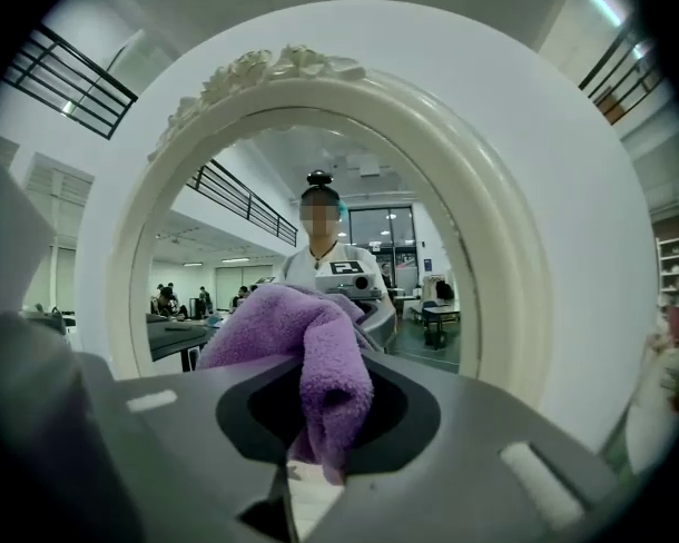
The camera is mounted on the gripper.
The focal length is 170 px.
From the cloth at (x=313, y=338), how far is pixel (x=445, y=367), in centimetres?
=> 313.3 cm
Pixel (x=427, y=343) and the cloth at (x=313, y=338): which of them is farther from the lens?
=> pixel (x=427, y=343)
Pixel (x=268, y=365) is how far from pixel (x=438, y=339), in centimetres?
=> 391.6 cm
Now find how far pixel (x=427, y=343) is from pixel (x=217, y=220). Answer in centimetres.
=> 500.9 cm
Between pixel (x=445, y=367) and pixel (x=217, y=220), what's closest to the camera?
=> pixel (x=445, y=367)
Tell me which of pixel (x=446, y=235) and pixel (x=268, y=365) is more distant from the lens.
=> pixel (x=446, y=235)
